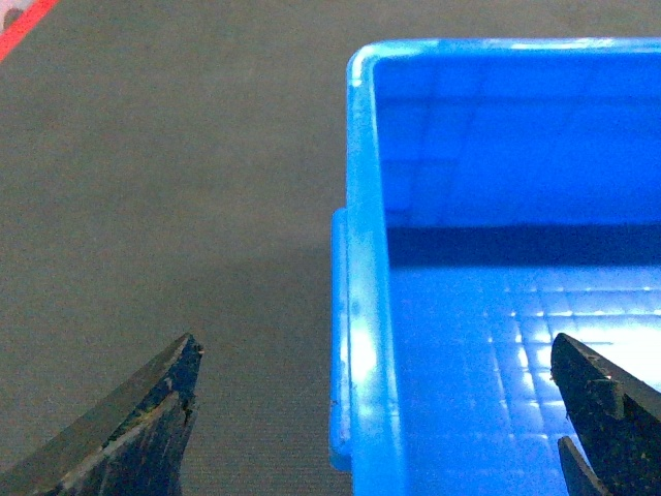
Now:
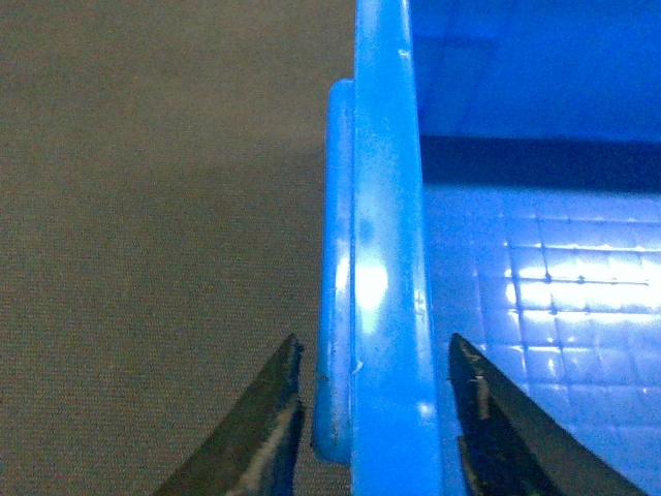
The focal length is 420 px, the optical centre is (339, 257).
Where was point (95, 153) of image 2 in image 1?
[150, 254]
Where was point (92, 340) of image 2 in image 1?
hidden
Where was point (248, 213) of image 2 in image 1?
[272, 297]
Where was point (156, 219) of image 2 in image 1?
[199, 305]
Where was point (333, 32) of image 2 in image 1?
[334, 149]
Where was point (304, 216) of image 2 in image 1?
[317, 297]
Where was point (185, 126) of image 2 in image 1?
[220, 229]
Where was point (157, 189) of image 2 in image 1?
[199, 281]
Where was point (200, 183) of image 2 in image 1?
[234, 274]
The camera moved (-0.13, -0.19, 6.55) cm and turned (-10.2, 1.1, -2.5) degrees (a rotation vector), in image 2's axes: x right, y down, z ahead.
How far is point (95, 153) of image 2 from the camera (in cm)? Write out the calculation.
In image 1: (150, 254)
Lens distortion: small
Without the rotation = (150, 254) rotated by (10.2, -1.1, 2.5) degrees = (138, 169)
Disparity in x = 138 - 95 = 43 px
Pixels from centre = 138 - 339 = -201 px
Depth = (focal length * move right - pixels from centre * move ahead) / disparity = (420 * (-0.13) - (-201) * 6.55) / 43 = (-54.6 - (-1316.55)) / 43 = 1261.95 / 43 = 29.3 cm
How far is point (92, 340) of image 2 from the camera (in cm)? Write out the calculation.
In image 1: hidden, so can't triangulate
Depth: about 22.9 cm
